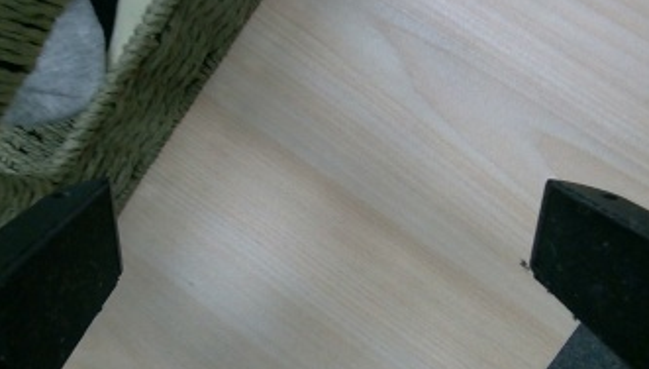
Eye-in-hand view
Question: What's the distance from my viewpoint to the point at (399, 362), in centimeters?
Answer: 19.3 cm

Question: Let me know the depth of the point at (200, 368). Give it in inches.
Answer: 7.7 in

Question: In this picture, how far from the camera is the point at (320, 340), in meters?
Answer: 0.194 m

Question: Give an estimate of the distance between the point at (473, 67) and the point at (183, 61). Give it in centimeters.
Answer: 12.2 cm

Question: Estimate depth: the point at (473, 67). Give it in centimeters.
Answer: 18.8 cm

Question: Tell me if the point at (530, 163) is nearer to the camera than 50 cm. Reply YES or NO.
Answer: YES

